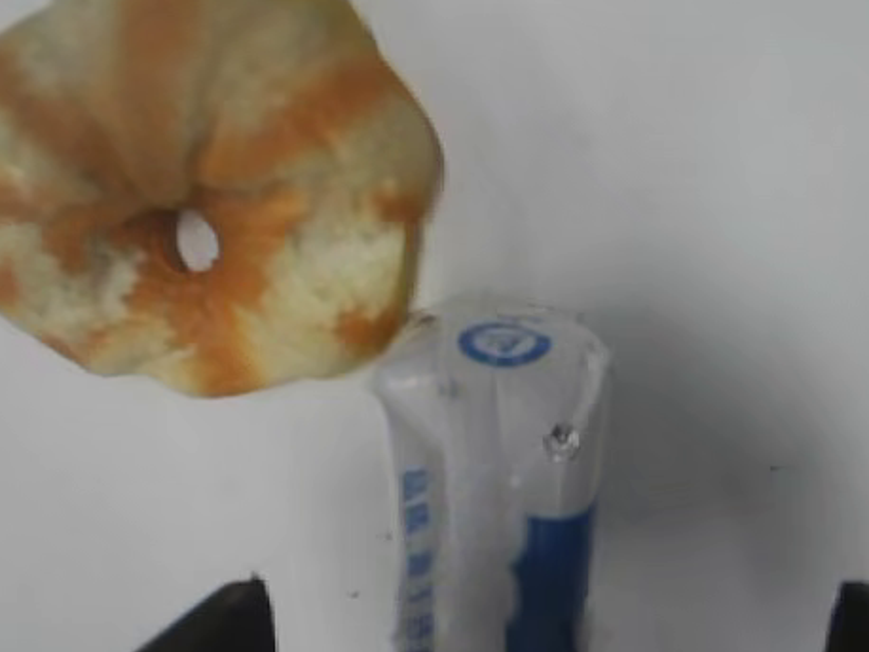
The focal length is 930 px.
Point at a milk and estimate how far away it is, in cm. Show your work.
Position in the image: (499, 586)
Edges: (399, 585), (589, 585)
Size in the image = 589 − 399 = 190 px
Actual size ≈ 2.8 cm
Distance from the camera = focal length × actual size / size in the image = 930 × 2.8 / 190 = 13.7 cm
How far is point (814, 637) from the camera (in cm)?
24.4
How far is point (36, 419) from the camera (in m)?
0.232
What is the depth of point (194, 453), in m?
0.234
